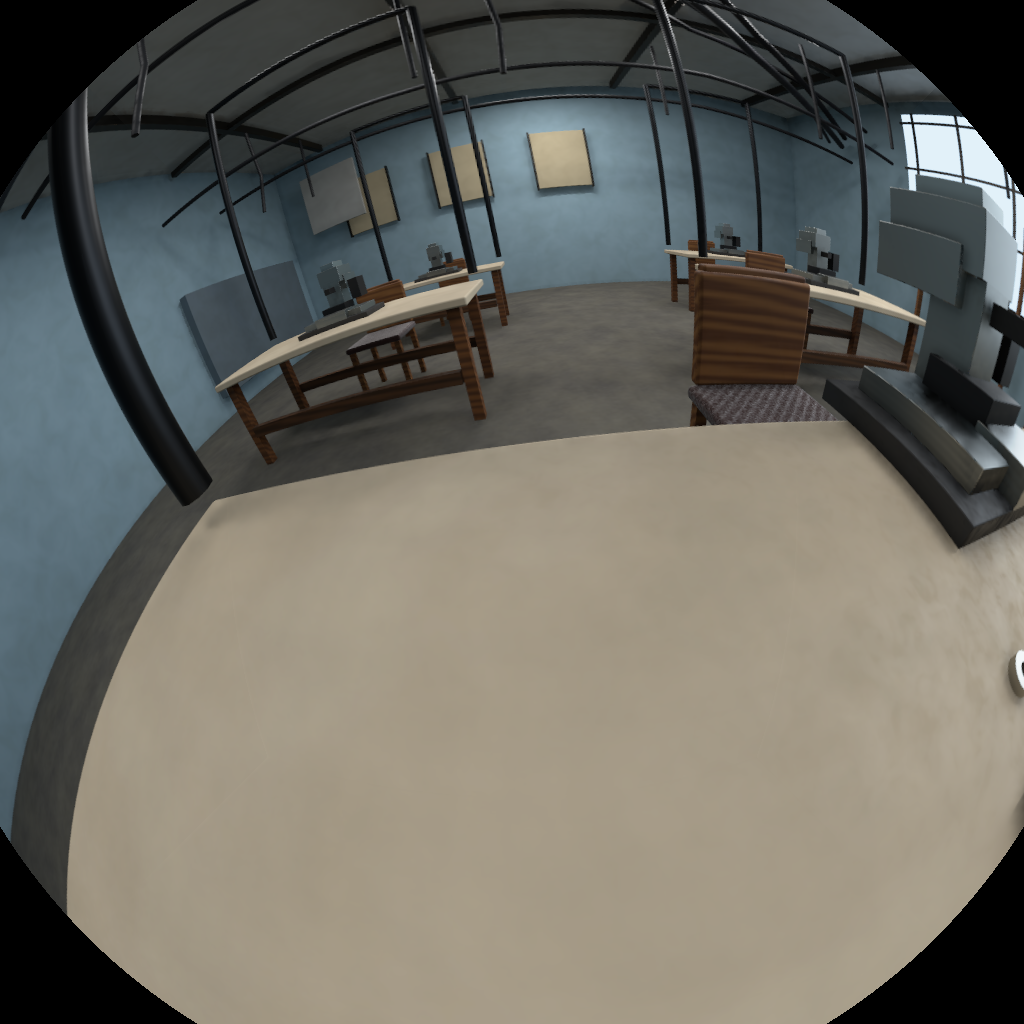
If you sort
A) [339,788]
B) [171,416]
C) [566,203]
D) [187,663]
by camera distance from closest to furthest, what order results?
[339,788] → [187,663] → [171,416] → [566,203]

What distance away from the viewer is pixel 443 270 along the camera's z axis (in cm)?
346.7

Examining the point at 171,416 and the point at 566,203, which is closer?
the point at 171,416

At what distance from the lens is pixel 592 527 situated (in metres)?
0.299

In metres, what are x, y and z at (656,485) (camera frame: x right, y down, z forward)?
(0.136, -0.025, 0.323)

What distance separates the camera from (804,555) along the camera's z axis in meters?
0.230

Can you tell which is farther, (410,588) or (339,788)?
(410,588)

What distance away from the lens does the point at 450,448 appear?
1907 mm

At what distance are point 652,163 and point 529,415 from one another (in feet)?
20.375

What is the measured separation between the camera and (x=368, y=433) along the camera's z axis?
7.459ft

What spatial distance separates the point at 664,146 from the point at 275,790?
7.862 meters

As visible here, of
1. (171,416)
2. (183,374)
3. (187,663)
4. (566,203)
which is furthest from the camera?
(566,203)

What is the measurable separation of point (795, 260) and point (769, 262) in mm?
5261

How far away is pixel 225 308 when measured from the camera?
337.0 centimetres

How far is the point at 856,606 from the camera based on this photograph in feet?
0.601

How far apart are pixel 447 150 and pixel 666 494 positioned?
2.602m

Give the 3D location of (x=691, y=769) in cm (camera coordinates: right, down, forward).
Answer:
(10.0, 14.4, 14.9)

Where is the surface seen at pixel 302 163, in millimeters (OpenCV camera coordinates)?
(-2722, -4528, 2542)

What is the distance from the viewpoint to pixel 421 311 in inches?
62.65

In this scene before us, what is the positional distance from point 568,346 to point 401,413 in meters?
1.535

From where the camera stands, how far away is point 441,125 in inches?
51.63

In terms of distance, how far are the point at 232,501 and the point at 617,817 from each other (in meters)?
0.630

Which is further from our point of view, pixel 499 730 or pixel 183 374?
pixel 183 374
